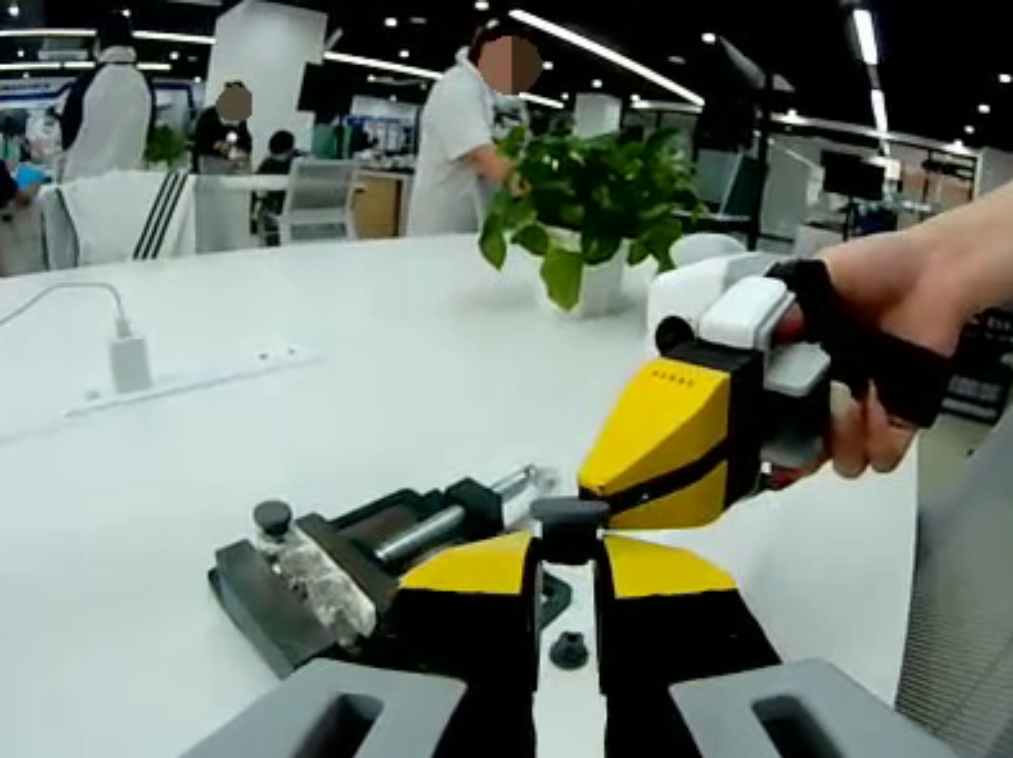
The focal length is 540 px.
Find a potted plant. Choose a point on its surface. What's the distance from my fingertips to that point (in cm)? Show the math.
Where the fingertips would meet: at (572, 557), depth ≈ 11.6 cm
Potted plant: at (597, 206), depth ≈ 75.3 cm
Ahead = object depth - fingertip depth = 75.3 - 11.6 = 63.7 cm
Right of the fingertips ≈ 5.3 cm
Down from the fingertips ≈ -19.3 cm
Distance = √(ahead² + right² + down²) = √(63.7² + 5.3² + (-19.3)²) = 66.8 cm
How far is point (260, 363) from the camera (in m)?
0.50
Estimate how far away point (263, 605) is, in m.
0.17
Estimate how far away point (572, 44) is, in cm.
519.7
